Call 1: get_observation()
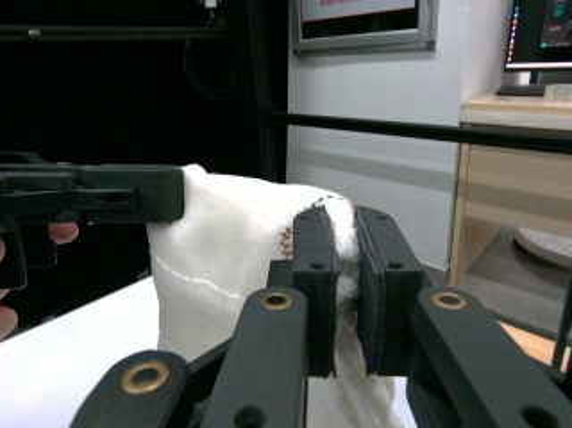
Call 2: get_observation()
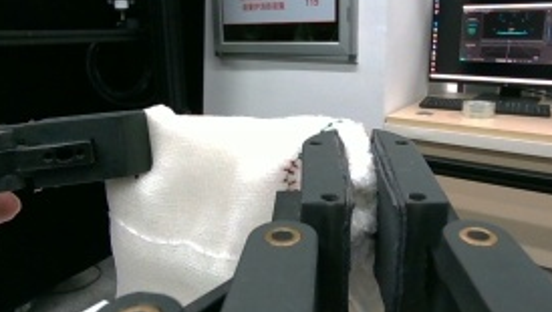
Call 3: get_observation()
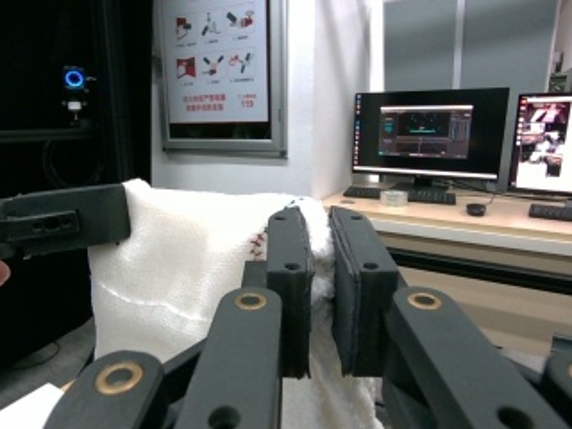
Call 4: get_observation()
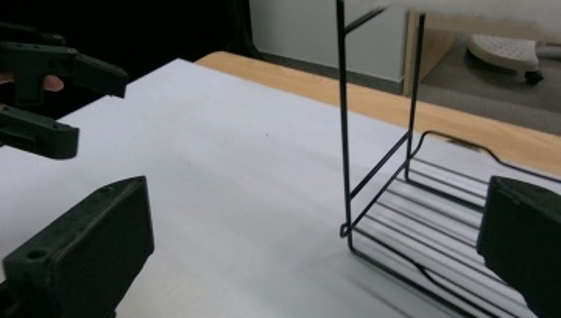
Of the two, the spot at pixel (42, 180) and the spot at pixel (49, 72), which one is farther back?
spot at pixel (42, 180)

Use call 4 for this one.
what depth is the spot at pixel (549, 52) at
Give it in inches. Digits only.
65.5

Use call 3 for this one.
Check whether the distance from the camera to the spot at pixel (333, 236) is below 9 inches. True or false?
True

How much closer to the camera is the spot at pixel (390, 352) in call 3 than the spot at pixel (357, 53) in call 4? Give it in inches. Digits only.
60.7

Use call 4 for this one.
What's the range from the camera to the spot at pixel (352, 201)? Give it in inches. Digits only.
13.4

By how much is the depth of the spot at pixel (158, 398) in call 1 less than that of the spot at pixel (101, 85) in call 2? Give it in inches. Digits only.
58.9

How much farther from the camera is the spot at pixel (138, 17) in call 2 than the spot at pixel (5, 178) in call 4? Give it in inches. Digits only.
42.9

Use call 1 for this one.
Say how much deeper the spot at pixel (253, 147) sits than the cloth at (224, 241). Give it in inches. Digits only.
56.7

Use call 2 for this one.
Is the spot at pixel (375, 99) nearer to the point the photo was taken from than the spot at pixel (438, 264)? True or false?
False

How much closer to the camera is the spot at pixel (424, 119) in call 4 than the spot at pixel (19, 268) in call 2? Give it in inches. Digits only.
44.4

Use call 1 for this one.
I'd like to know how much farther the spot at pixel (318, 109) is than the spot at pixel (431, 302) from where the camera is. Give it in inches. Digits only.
65.2

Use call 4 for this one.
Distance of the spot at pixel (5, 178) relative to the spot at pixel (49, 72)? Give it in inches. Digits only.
12.0

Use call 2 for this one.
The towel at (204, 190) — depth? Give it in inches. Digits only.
6.4

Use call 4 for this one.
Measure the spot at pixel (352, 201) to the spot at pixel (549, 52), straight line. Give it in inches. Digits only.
75.4

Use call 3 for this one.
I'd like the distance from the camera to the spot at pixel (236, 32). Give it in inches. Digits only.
57.4

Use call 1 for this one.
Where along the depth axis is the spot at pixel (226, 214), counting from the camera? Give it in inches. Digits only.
6.8

